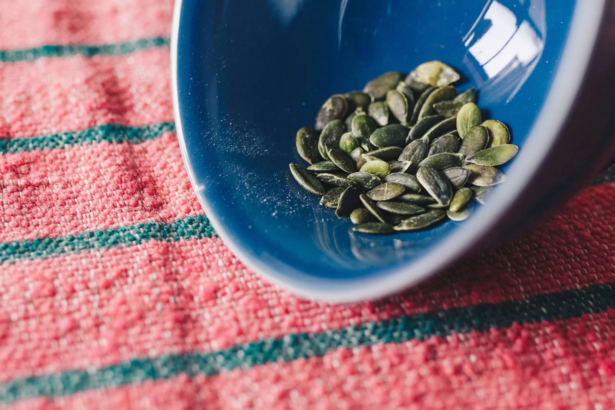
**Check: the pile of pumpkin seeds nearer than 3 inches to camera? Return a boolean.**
False

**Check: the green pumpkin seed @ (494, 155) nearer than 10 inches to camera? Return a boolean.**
True

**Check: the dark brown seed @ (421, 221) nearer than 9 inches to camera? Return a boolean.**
True

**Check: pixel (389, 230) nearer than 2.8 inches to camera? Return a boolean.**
False

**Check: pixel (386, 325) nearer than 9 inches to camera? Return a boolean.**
True

